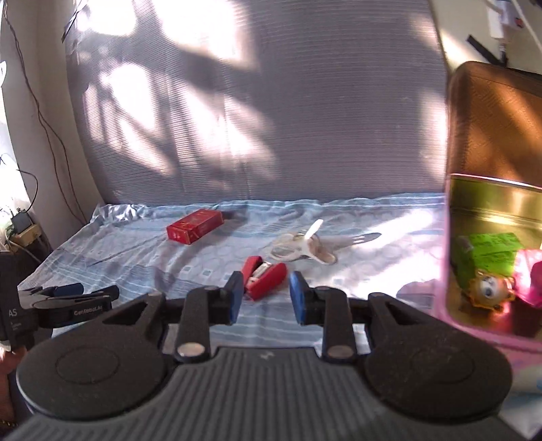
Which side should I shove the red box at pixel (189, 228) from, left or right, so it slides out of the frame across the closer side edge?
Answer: right
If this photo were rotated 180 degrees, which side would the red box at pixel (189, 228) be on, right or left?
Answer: right
